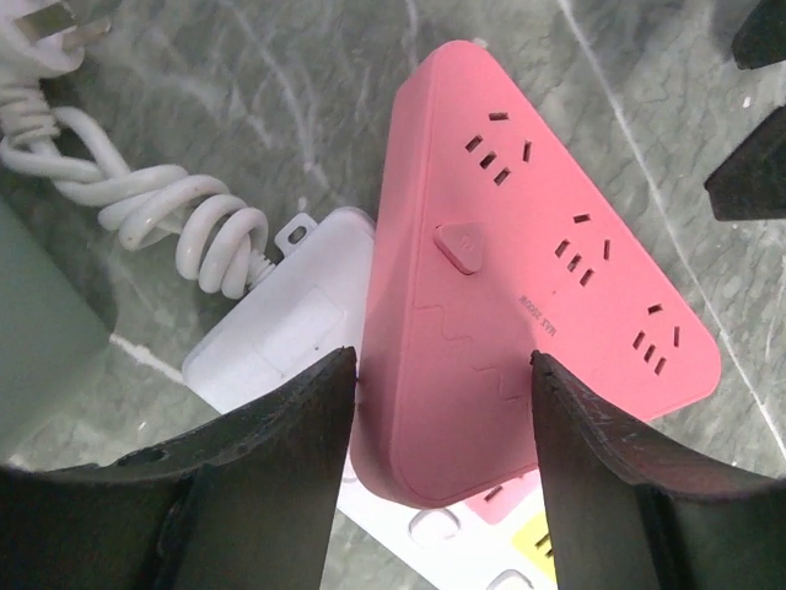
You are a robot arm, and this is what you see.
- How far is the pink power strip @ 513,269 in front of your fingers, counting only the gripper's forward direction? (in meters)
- 0.023 m
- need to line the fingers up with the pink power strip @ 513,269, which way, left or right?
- Right
